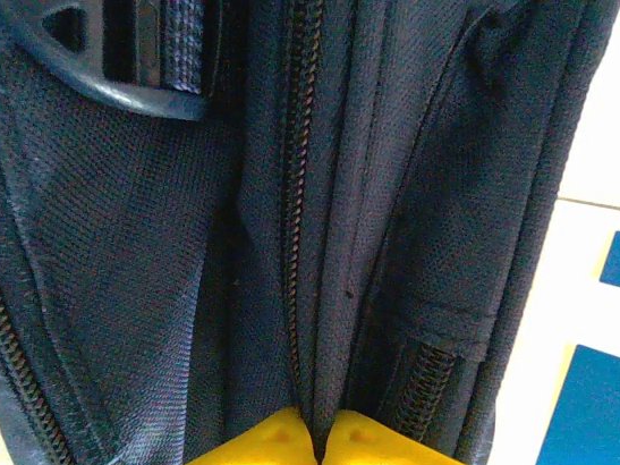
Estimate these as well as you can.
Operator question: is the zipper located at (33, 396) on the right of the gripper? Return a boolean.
False
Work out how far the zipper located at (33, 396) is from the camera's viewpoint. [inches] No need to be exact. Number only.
4
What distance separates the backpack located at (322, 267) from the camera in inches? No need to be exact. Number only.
3
